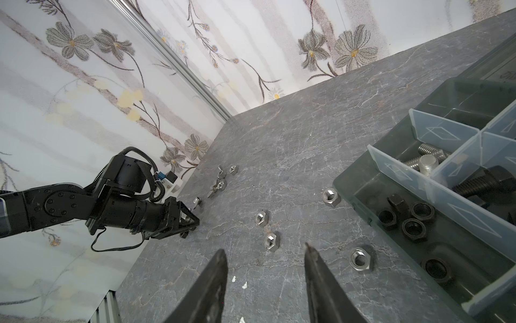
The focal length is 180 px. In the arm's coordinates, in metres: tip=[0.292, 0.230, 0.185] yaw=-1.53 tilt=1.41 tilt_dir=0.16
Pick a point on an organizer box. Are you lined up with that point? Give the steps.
Organizer box: pixel (359, 179)
Spot straight below the gripper: below the picture
Gap right in the picture ≈ 0.056 m
Gap up in the picture ≈ 0.137 m
Picture right, in the arm's axes = (cos(yaw), sin(yaw)) = (cos(-1.53), sin(-1.53)) = (0.041, -0.999)
Picture up, in the arm's axes = (-sin(yaw), cos(yaw)) = (0.999, 0.041)
Move = gap right × picture right + gap up × picture up = 0.056 × (0.041, -0.999) + 0.137 × (0.999, 0.041) = (0.139, -0.050) m
Goal = tip + move = (0.292, 0.230) + (0.139, -0.050) = (0.431, 0.180) m
Distance to move = √(0.139² + (-0.050)²) = 0.148 m
Lined up (within 0.02 m)? 0.148 ≥ 0.02, so no
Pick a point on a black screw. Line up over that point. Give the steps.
Black screw: pixel (481, 182)
Spot straight below the gripper: below the picture
Gap right in the picture ≈ 0.150 m
Gap up in the picture ≈ 0.079 m
Picture right, in the arm's axes = (cos(yaw), sin(yaw)) = (cos(-1.53), sin(-1.53)) = (0.041, -0.999)
Picture up, in the arm's axes = (-sin(yaw), cos(yaw)) = (0.999, 0.041)
Move = gap right × picture right + gap up × picture up = 0.150 × (0.041, -0.999) + 0.079 × (0.999, 0.041) = (0.085, -0.147) m
Goal = tip + move = (0.292, 0.230) + (0.085, -0.147) = (0.377, 0.083) m
Distance to move = √(0.085² + (-0.147)²) = 0.170 m
Lined up before moving (within 0.02 m)? 0.170 ≥ 0.02, so no
